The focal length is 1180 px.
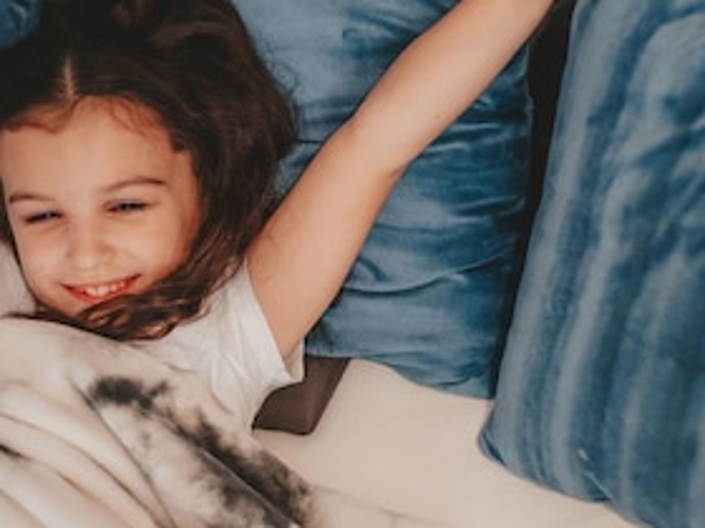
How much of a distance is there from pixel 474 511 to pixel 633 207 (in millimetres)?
356

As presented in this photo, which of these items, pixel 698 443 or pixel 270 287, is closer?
pixel 698 443

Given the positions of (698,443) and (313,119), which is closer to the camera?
(698,443)

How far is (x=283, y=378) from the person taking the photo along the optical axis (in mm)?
1205

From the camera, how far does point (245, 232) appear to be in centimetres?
120

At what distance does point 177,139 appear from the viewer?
1.18 meters

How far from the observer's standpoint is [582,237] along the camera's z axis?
1040 millimetres

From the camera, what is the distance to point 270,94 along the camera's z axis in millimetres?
1206

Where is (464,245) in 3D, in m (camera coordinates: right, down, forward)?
(0.11, -0.02, 1.19)

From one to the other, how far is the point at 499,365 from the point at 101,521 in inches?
17.3

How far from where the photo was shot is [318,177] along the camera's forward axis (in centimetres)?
115

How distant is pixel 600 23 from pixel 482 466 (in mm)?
456

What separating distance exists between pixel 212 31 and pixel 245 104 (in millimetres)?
80

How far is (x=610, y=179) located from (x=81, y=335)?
51 centimetres

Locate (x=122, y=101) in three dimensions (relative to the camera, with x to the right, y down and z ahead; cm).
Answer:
(-23, -16, 116)

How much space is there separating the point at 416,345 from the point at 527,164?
217 mm

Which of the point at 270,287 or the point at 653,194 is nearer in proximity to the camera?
the point at 653,194

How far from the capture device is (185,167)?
3.89ft

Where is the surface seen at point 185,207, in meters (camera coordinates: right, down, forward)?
(-0.17, -0.06, 1.17)

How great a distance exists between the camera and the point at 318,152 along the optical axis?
47.1 inches

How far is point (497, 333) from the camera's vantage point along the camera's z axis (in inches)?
47.8
